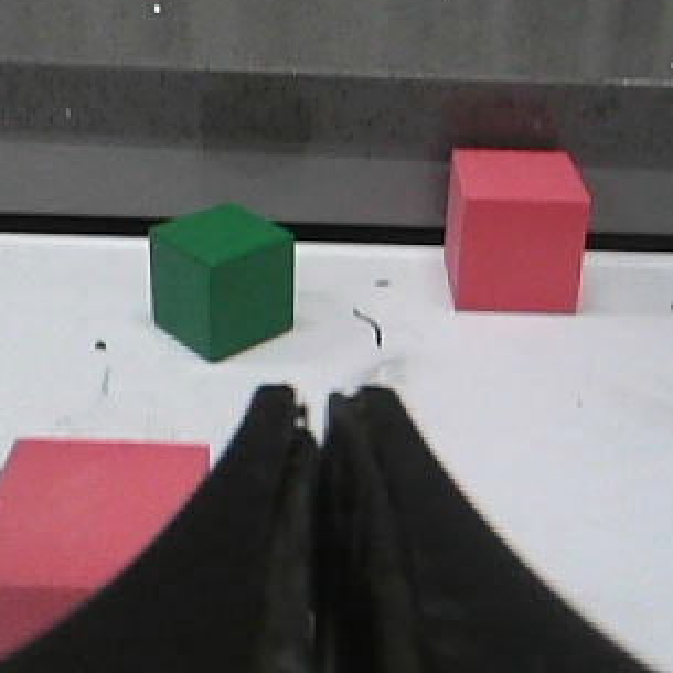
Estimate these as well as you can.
[request] If we keep only the pixel columns to the left of the pink cube at (519, 201)'s center, is the green cube at (219, 261)'s center kept?
[A] no
[B] yes
[reply] [B]
[request] Passing an item from the spot of the pink cube at (519, 201) to the spot of the green cube at (219, 261), which image direction does it move: right or left?
[A] left
[B] right
[reply] [A]
